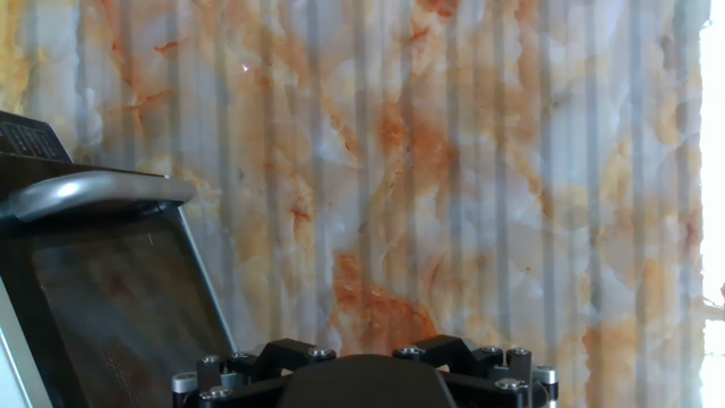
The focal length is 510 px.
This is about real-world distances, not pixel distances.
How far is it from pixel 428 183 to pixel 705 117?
251 millimetres

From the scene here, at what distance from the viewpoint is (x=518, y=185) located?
45.1cm

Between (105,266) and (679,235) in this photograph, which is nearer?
(105,266)

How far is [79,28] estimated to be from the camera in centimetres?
44.1

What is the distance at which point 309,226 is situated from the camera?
0.450 meters

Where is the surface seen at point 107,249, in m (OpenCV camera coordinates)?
(-0.148, 0.022, 0.293)

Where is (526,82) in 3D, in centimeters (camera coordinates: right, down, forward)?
(13.9, -11.3, 44.9)

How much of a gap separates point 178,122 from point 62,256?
0.218 meters

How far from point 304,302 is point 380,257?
7.7cm

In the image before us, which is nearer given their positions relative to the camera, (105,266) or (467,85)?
(105,266)

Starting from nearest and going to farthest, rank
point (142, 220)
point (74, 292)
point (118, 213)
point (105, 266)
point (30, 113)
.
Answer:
point (74, 292), point (105, 266), point (118, 213), point (142, 220), point (30, 113)

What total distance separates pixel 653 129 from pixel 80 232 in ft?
1.475

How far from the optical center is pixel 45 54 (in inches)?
17.35

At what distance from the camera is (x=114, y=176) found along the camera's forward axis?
249mm

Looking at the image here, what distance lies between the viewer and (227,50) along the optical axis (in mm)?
445

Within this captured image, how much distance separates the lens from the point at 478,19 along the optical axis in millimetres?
447

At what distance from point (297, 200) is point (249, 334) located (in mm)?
126

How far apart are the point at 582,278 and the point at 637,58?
199 millimetres

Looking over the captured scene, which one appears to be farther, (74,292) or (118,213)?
(118,213)

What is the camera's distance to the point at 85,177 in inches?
9.09

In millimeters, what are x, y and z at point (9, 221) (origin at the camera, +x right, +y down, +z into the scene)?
(-154, 4, 220)

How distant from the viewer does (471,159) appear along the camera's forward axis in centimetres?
45.0

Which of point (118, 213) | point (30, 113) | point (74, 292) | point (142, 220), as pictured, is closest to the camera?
point (74, 292)
